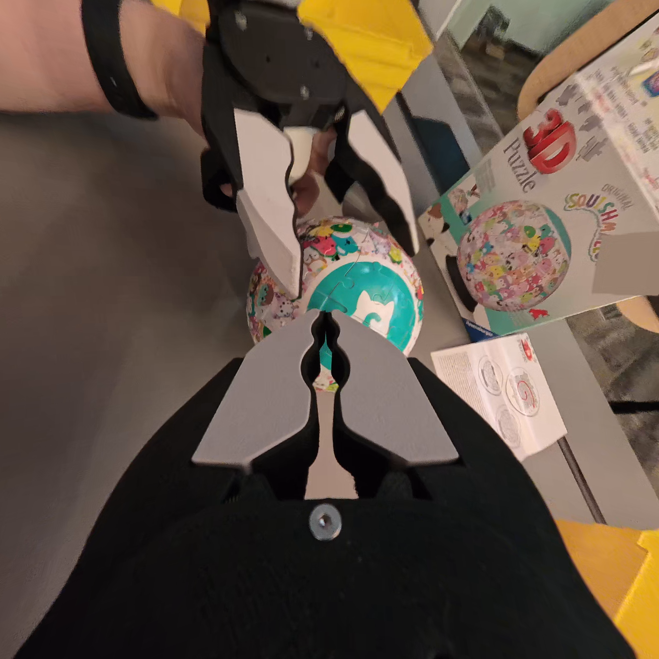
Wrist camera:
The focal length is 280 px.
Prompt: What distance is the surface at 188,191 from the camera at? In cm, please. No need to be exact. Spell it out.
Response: twenty-six centimetres

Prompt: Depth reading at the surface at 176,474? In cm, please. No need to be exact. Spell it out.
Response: six centimetres

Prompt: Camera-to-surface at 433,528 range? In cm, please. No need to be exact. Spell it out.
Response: five centimetres

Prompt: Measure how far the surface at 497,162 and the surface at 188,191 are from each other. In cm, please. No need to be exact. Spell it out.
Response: thirty-two centimetres

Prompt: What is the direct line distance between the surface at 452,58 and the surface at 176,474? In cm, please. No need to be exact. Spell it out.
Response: three hundred sixty-four centimetres

